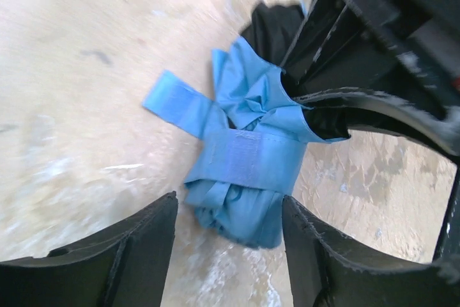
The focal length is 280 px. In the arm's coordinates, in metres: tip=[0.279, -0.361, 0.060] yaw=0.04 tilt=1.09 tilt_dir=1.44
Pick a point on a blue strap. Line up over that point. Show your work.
Blue strap: at (241, 178)
Where the gripper would land: (228, 201)
Error right in the image ~ 0.004 m
Error up in the image ~ 0.011 m
Image right, in the arm's axes = (cos(yaw), sin(yaw)) = (cos(0.04), sin(0.04)) = (0.999, 0.040)
Image up, in the arm's axes = (-sin(yaw), cos(yaw)) = (-0.040, 0.999)
Move = error right * image right + error up * image up = 0.004 * (0.999, 0.040) + 0.011 * (-0.040, 0.999) = (0.004, 0.011) m
Target = tip + move = (0.279, -0.361) + (0.004, 0.011) = (0.283, -0.350) m
Length of the move = sqrt(0.004**2 + 0.011**2) = 0.012 m
Lined up to begin with (within 0.02 m)? 0.012 < 0.02, so yes
